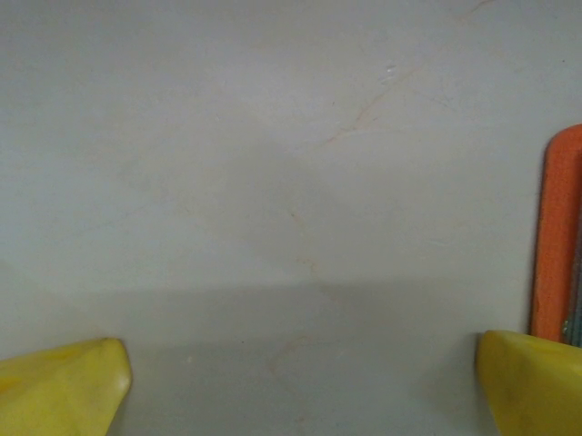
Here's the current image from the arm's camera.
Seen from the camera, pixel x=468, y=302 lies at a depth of 3.6 in.
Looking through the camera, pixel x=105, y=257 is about 3.5 in away.
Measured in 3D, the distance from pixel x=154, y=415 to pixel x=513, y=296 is 3.9 in.
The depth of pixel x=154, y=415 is 3.7 in.
